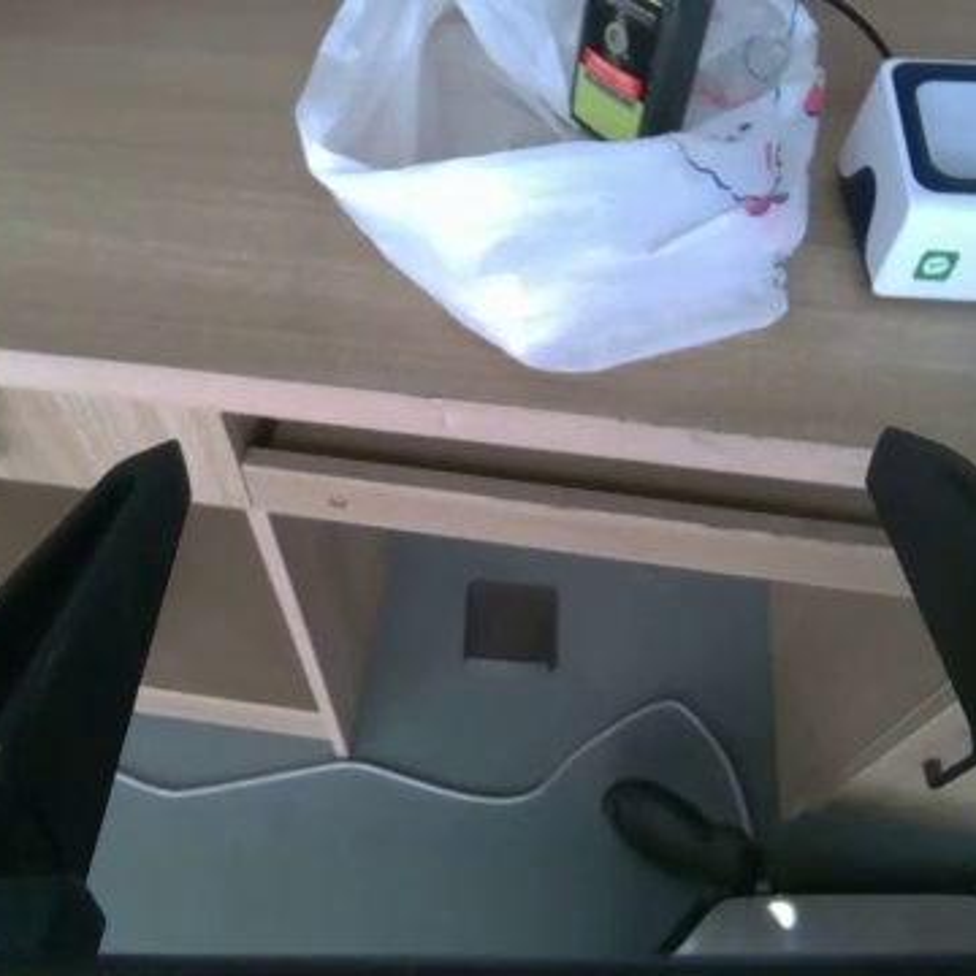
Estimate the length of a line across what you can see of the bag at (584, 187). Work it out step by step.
Physical size ≈ 23.1 cm
Edge pixels: (323, 187), (809, 187)
Apparent size = 809 − 323 = 486 px
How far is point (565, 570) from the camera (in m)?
1.18
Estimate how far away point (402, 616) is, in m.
1.13
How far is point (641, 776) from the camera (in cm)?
102.6
